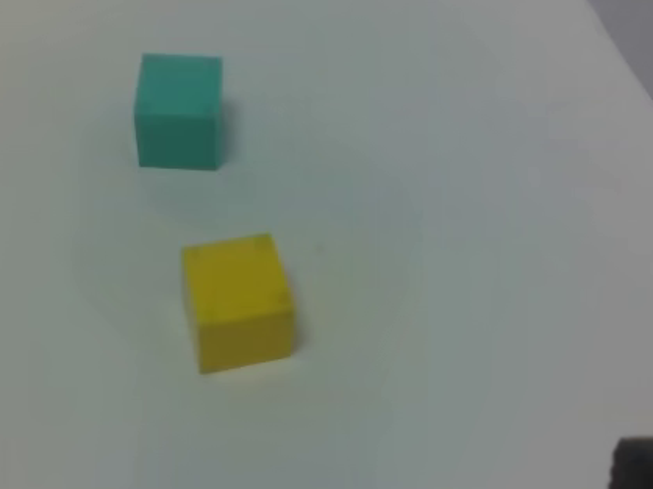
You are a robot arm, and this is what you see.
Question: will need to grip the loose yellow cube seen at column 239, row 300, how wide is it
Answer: 1.7 in

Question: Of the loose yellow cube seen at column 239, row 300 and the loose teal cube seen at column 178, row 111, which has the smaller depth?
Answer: the loose yellow cube

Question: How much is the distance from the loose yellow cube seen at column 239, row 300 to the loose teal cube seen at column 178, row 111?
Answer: 4.7 in

